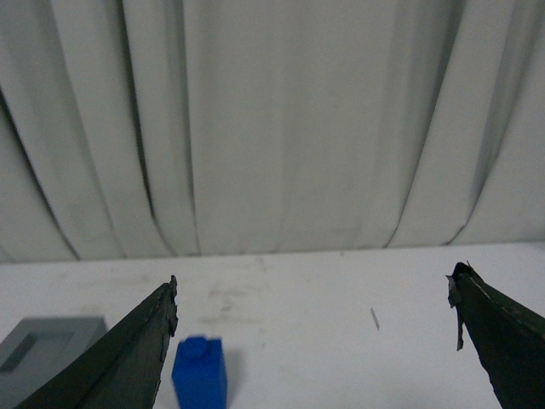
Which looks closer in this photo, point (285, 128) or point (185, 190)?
point (285, 128)

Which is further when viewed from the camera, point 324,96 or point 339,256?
point 339,256

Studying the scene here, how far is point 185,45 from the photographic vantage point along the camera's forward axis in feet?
1.315

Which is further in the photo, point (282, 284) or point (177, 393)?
point (282, 284)

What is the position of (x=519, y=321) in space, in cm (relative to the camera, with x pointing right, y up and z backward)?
(5.5, -2.5, -7.5)

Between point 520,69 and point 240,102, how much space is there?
14.78 inches

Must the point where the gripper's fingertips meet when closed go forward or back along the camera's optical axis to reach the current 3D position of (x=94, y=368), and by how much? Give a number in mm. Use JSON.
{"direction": "back", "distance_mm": 33}

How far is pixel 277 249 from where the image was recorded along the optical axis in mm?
606

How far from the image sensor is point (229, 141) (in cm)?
47.6

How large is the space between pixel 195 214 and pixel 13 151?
0.270 m

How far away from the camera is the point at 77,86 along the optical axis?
0.416 meters

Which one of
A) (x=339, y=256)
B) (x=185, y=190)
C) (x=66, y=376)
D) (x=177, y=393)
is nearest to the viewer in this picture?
(x=66, y=376)

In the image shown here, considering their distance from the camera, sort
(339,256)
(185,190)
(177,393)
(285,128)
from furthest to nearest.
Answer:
(339,256) > (185,190) > (285,128) > (177,393)

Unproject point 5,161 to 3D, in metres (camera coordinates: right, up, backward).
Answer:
(-0.384, 0.068, -0.482)

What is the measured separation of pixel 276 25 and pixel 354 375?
1.393ft

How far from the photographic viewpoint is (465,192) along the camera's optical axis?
54.7 cm

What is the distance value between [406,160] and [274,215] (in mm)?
223

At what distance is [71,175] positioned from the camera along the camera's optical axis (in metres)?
0.496

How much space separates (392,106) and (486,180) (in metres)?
0.210

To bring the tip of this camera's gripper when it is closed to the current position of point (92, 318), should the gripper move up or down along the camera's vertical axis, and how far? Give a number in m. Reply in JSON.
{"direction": "down", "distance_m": 0.098}

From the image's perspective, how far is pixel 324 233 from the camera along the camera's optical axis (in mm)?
590

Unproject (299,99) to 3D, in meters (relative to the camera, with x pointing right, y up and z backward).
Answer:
(0.035, 0.146, -0.453)

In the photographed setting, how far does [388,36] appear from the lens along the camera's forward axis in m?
0.417

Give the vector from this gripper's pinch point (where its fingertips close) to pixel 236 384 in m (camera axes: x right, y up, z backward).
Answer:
(-0.050, -0.178, -0.284)

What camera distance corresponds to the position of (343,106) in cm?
46.4

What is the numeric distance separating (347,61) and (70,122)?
0.377 m

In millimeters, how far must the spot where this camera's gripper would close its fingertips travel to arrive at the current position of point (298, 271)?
479
